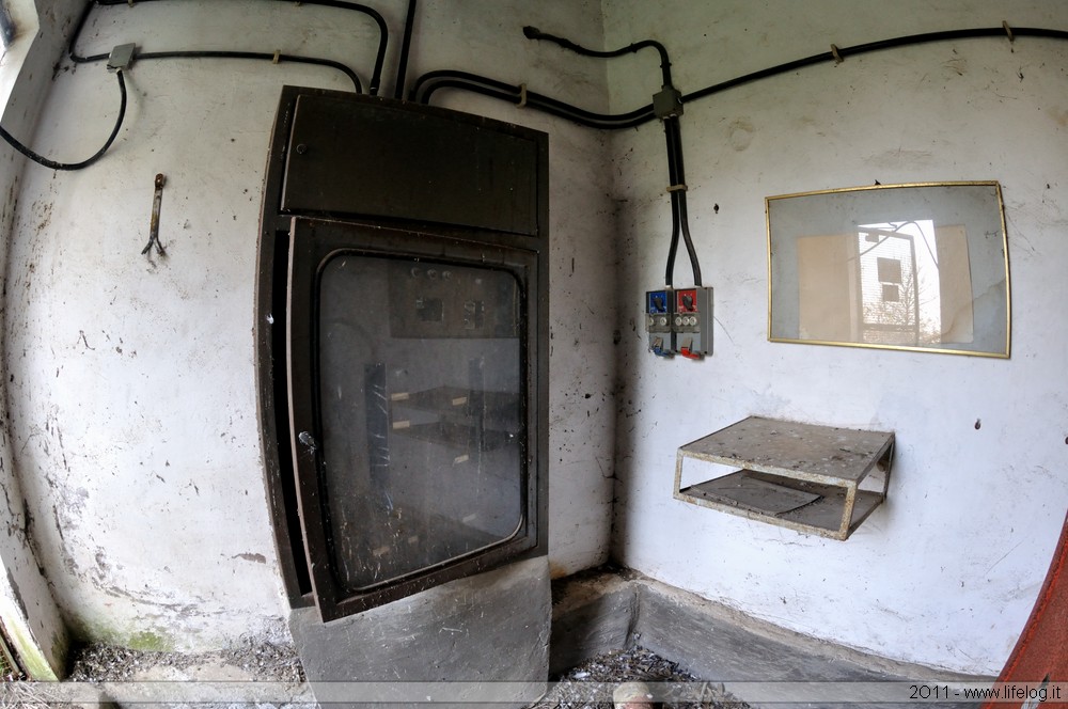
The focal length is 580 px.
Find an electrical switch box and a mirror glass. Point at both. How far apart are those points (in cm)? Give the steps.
Electrical switch box: at (692, 321), depth ≈ 188.1 cm
Mirror glass: at (892, 267), depth ≈ 157.5 cm
Offset across the image ≈ 47.8 cm
Depth offset = 188.1 − 157.5 = 30.6 cm
Total distance = √(offset across the image² + depth offset²) = √(47.8² + 30.6²) = 56.8 cm
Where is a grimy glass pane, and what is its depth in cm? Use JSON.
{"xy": [418, 413], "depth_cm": 147.4}
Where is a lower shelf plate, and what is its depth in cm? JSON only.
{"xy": [785, 502], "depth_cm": 152.2}
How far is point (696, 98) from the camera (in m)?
1.872
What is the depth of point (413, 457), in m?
1.478
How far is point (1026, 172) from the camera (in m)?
1.447
